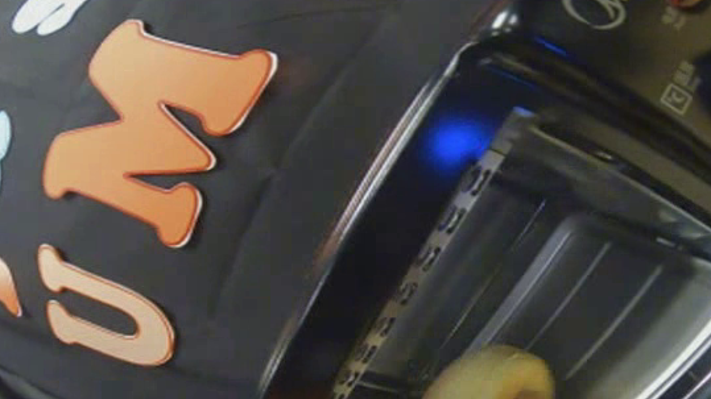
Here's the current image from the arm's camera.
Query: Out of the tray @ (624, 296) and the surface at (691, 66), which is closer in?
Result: The surface at (691, 66) is nearer the lens.
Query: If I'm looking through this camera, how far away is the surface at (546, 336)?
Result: The surface at (546, 336) sits about 21.2 cm away.
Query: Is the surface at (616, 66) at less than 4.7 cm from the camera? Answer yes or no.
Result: no
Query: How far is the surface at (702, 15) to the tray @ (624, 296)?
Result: Just about 14.9 cm.
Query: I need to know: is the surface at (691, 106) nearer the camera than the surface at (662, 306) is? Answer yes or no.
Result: yes
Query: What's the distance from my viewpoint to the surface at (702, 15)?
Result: The surface at (702, 15) sits about 6.1 cm away.
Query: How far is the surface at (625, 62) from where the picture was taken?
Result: Around 6.7 cm.
